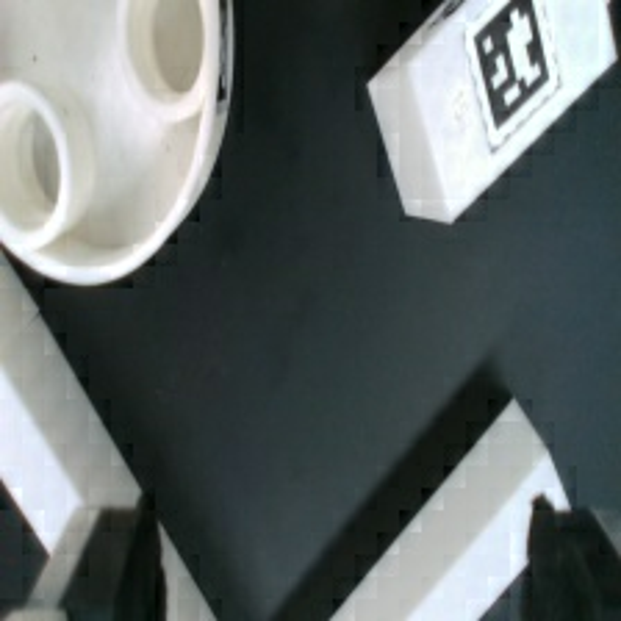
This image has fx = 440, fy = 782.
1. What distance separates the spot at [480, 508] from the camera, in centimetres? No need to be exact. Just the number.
19
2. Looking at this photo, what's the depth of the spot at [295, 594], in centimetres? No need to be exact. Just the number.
22
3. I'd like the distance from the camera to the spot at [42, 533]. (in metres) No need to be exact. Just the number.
0.17
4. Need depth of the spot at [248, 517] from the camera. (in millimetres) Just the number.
209
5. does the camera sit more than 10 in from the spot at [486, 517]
No
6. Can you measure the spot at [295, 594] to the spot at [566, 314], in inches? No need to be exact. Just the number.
6
